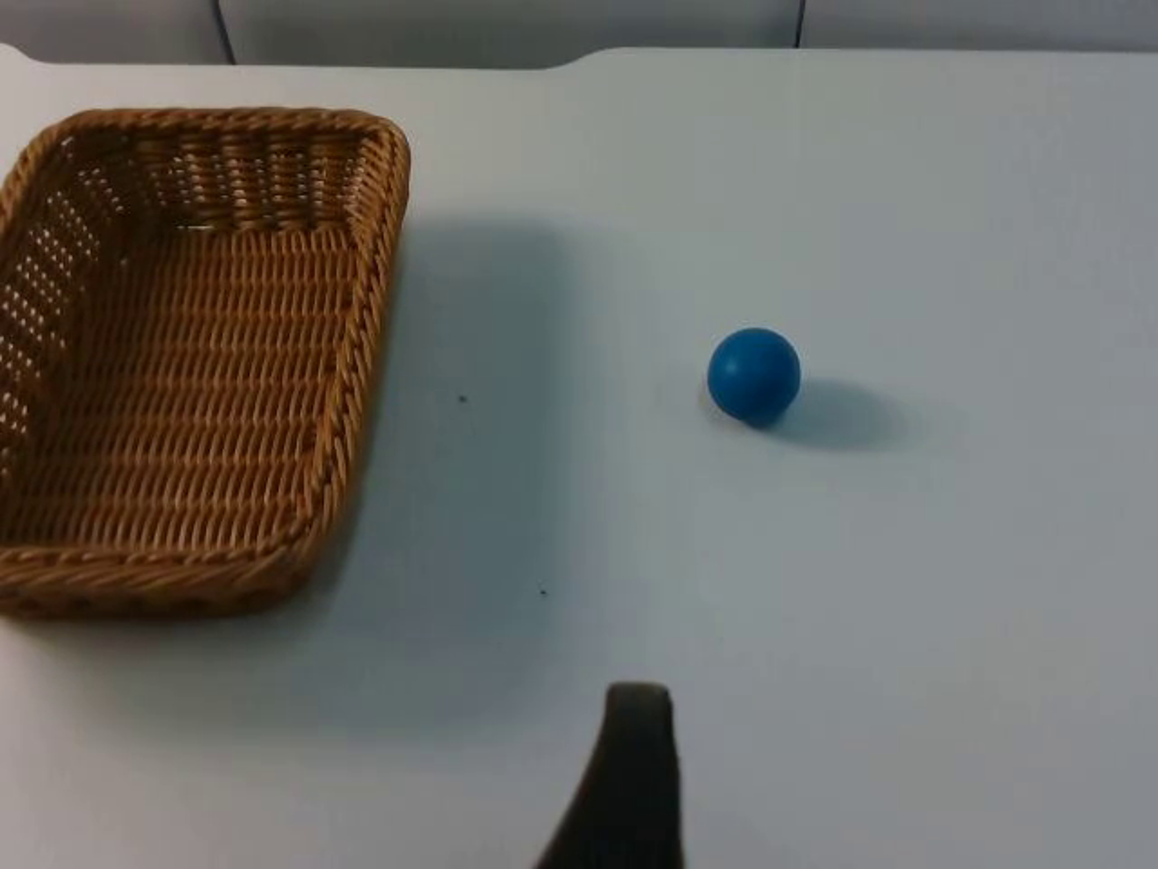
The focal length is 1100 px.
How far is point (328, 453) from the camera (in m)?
0.462
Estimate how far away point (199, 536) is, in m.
0.475
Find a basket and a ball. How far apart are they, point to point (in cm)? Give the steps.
Basket: pixel (183, 344), depth ≈ 55.2 cm
Ball: pixel (751, 375), depth ≈ 49.6 cm
Gap in the image plane ≈ 27.5 cm
Depth gap = 55.2 - 49.6 = 5.6 cm
Straight-line distance = √(gap in the image plane² + depth gap²) = √(27.5² + 5.6²) = 28.1 cm
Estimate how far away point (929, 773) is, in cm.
40.9
